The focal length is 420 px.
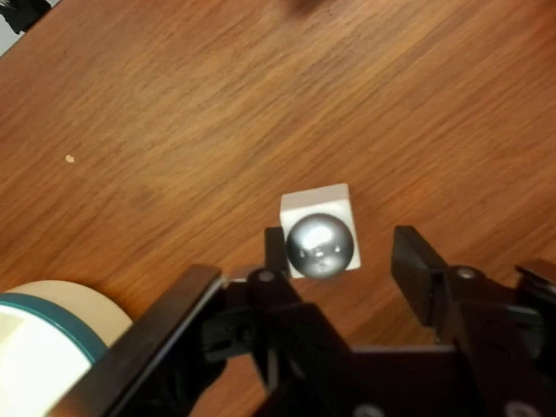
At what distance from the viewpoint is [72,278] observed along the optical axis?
0.859ft

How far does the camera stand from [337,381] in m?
0.079

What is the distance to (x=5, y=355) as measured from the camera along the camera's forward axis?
0.885 ft

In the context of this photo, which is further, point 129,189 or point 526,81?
point 129,189

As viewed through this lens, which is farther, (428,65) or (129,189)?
(129,189)

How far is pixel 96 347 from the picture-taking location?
8.00 inches

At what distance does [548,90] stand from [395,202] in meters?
0.096

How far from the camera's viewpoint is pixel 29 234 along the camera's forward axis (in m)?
0.262

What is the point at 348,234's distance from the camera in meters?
0.160

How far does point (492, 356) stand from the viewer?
0.282ft

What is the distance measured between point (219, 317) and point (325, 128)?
0.156m

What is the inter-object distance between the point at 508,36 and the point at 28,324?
12.85 inches

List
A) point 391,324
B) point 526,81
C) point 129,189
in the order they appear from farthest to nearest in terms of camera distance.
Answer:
point 129,189
point 526,81
point 391,324

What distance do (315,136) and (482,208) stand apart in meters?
0.099

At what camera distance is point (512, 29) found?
22.3cm

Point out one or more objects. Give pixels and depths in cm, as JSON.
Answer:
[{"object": "tabletop", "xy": [142, 110], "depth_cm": 24.7}]

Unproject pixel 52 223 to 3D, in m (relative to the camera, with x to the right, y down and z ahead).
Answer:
(-0.139, 0.009, 0.260)

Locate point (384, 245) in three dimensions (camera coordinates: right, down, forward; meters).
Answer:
(0.060, 0.021, 0.241)
